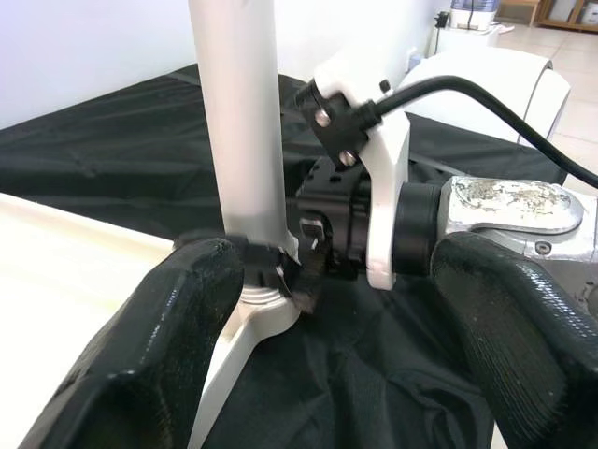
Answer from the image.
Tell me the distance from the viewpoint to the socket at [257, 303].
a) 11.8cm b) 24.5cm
b
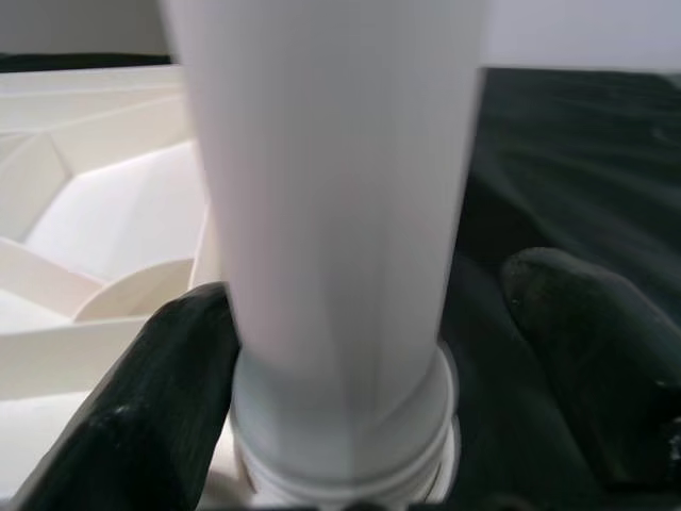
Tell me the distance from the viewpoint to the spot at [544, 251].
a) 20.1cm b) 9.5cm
b
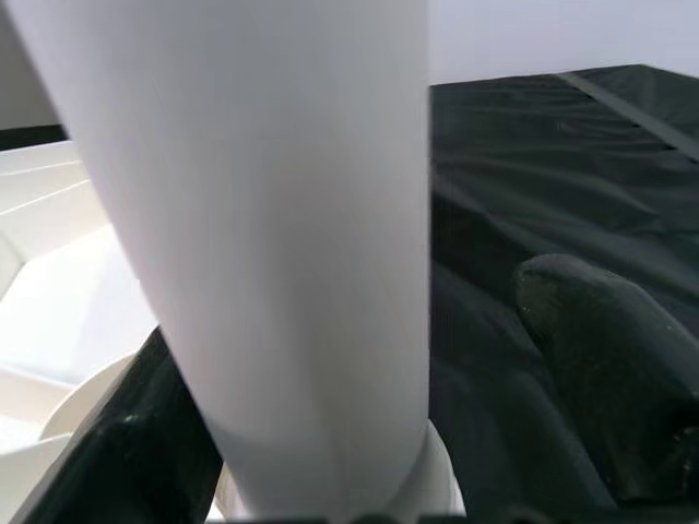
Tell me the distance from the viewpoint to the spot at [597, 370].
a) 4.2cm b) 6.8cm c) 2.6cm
b
